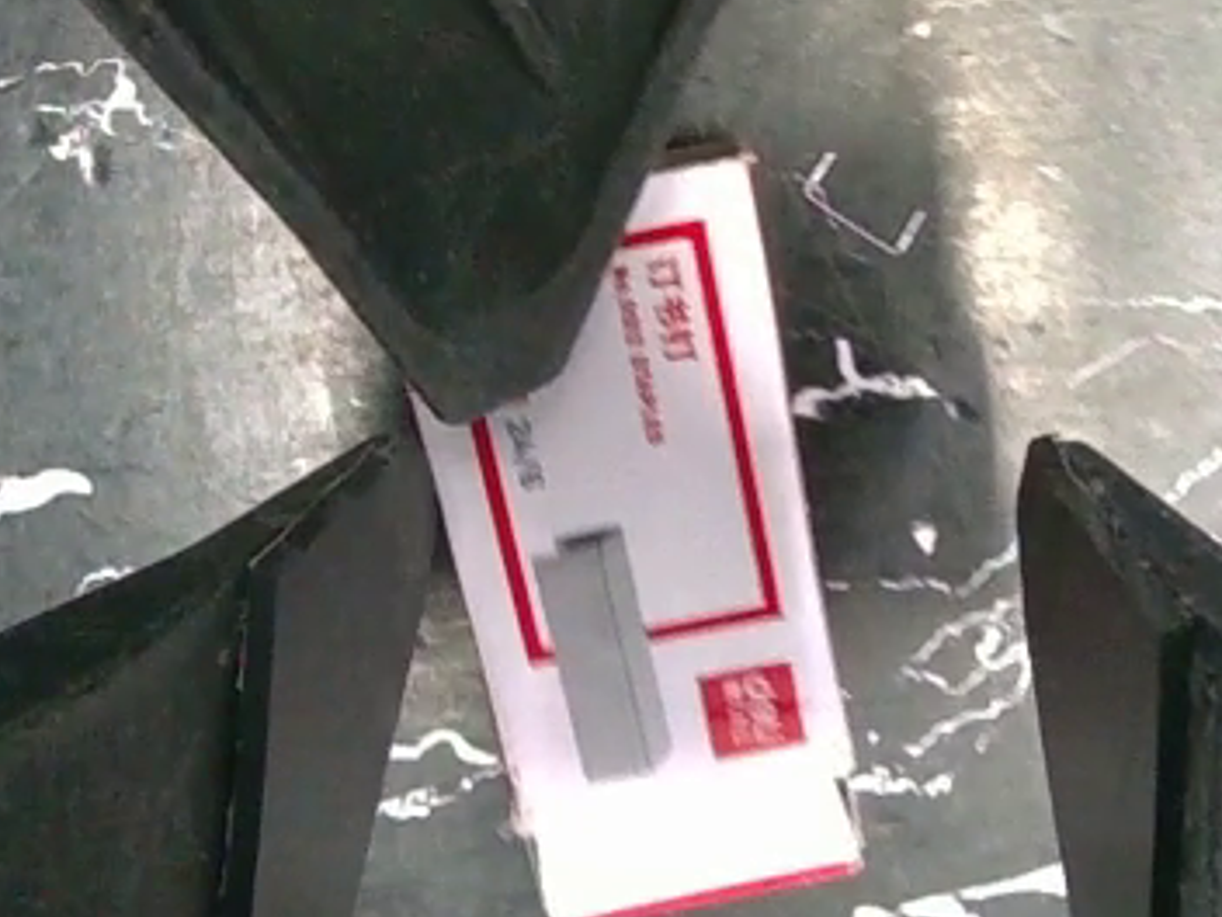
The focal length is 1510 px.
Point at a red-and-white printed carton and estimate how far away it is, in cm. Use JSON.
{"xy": [623, 484], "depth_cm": 15.5}
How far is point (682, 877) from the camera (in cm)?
16.6
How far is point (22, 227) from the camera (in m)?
0.162
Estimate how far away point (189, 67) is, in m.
0.099
